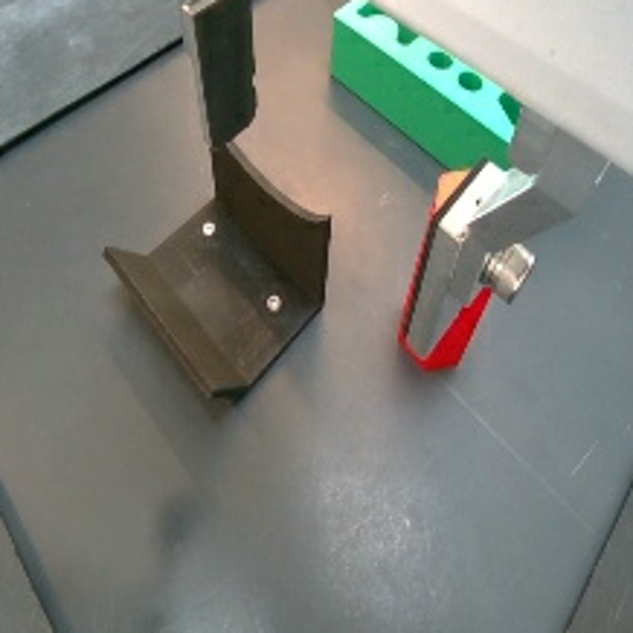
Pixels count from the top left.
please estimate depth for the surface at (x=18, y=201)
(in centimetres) 37.2
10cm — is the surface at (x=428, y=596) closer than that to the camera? no
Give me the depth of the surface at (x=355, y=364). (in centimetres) 32.5
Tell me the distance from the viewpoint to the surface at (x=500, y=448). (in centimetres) 30.4
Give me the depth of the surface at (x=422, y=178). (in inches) 16.1
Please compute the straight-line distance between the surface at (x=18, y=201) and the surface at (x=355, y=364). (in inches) 11.9
